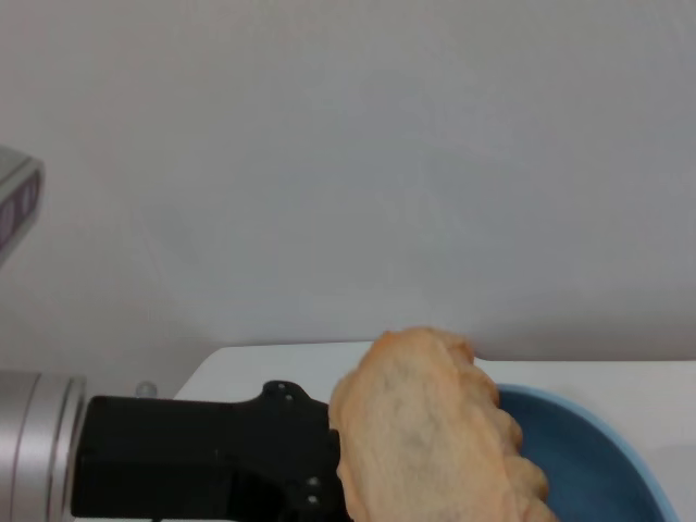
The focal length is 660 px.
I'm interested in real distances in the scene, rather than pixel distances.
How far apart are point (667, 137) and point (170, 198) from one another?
1.178 feet

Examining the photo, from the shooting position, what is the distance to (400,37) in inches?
13.38

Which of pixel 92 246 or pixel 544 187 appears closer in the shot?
pixel 544 187

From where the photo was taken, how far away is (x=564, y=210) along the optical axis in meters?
0.390

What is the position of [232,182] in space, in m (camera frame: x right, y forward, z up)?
(-0.090, 0.479, 0.059)

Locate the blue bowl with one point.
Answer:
[593,462]

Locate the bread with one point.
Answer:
(424, 436)

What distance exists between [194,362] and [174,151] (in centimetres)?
33.6

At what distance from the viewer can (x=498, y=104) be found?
1.149 feet

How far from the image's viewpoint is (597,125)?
1.123 feet

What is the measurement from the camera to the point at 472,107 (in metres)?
0.356

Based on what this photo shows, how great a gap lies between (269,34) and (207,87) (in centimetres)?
7.0

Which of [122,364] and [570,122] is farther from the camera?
[122,364]

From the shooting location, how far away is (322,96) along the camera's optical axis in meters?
0.387

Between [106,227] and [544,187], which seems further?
[106,227]

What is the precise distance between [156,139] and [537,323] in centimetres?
30.4

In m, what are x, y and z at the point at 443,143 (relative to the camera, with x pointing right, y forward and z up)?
(0.050, 0.379, 0.069)

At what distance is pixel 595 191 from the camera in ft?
1.226

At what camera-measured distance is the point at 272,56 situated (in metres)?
0.380
